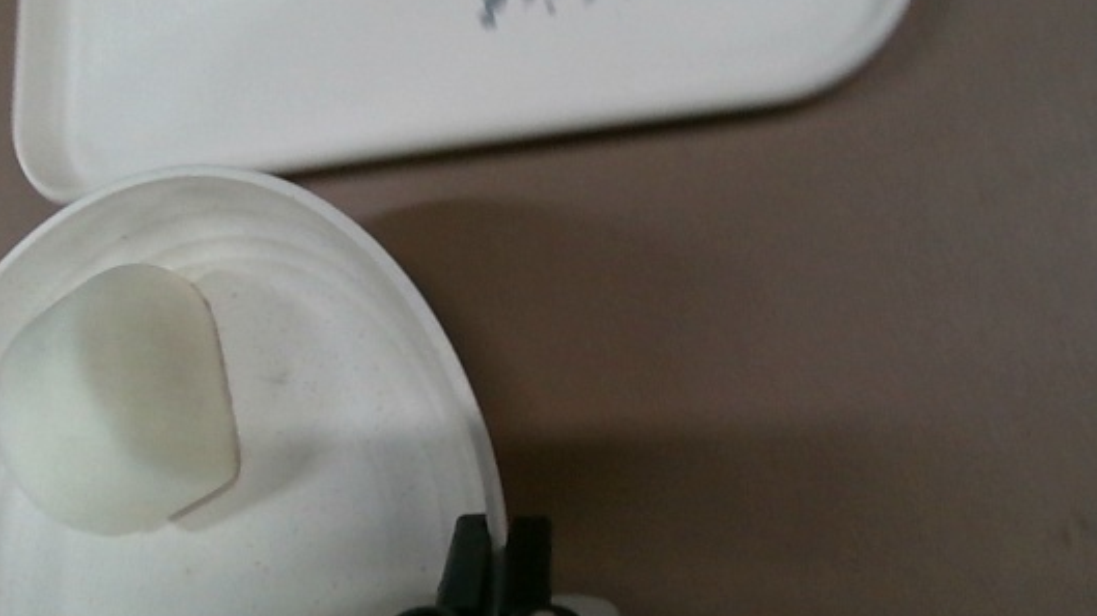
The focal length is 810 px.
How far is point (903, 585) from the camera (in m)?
0.178
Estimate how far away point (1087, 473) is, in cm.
16.7
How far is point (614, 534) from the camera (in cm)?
20.4
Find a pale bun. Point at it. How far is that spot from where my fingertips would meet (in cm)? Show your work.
Where the fingertips would meet: pixel (503, 561), depth ≈ 16.4 cm
Pale bun: pixel (119, 401), depth ≈ 18.4 cm
Ahead = object depth - fingertip depth = 18.4 - 16.4 = 2.0 cm
Right of the fingertips ≈ -9.0 cm
Down from the fingertips ≈ -2.9 cm
Straight-line distance = sqrt(ahead^2 + right^2 + down^2) = sqrt(2.0^2 + (-9.0)^2 + (-2.9)^2) = 9.7 cm
